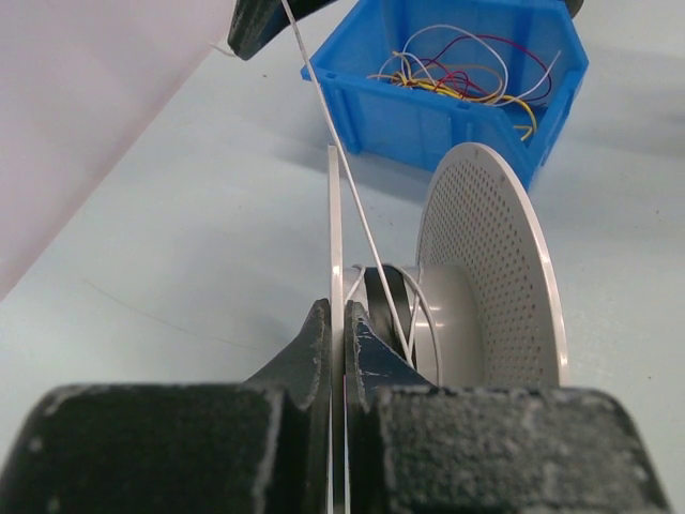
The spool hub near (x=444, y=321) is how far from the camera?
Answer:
Depth: 18.6 centimetres.
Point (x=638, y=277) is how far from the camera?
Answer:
Depth: 35.5 centimetres.
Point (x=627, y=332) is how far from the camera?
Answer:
Depth: 33.7 centimetres.
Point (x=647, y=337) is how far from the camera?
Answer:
Depth: 33.2 centimetres.
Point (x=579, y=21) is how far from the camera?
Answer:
Depth: 51.8 centimetres.
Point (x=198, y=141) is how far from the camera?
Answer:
Depth: 57.2 centimetres.
